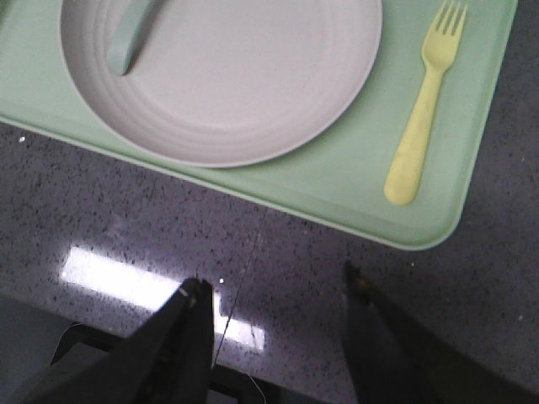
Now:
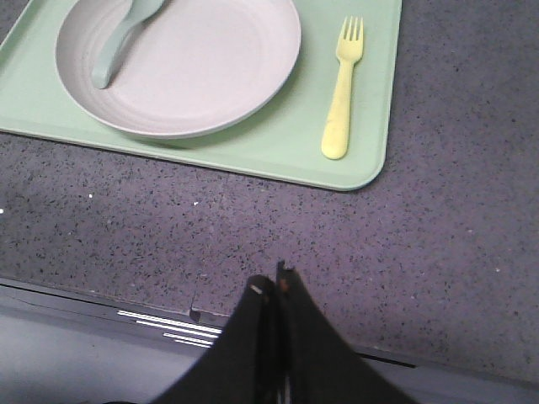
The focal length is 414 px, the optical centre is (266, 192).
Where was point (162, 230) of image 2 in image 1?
[187, 267]
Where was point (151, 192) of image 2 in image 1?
[176, 218]
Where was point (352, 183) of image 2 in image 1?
[415, 241]
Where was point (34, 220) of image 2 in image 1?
[44, 238]
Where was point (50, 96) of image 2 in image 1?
[57, 73]
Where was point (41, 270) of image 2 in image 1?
[55, 298]
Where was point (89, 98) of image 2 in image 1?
[105, 88]
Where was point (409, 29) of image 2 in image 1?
[522, 21]
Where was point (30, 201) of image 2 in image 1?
[39, 213]
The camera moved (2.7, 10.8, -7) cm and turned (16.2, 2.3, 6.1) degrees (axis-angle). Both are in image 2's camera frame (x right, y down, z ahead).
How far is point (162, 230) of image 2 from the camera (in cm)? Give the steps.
In image 1: (187, 267)
Lens distortion: small
Without the rotation = (187, 267) rotated by (-16.2, -2.3, -6.1) degrees = (177, 410)
Disparity in y = 410 - 230 = 180 px
Pixels from centre = 410 - 192 = 218 px
Depth = (focal length * move down - pixels from centre * move ahead) / disparity = (414 * 10.8 - 218 * (-7)) / 180 = (4471.2 - (-1526)) / 180 = 5997.2 / 180 = 33.3 cm
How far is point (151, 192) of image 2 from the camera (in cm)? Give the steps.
In image 1: (176, 218)
Lens distortion: small
Without the rotation = (176, 218) rotated by (-16.2, -2.3, -6.1) degrees = (162, 353)
Disparity in y = 353 - 192 = 161 px
Pixels from centre = 353 - 192 = 161 px
Depth = (focal length * move down - pixels from centre * move ahead) / disparity = (414 * 10.8 - 161 * (-7)) / 161 = (4471.2 - (-1127)) / 161 = 5598.2 / 161 = 34.8 cm
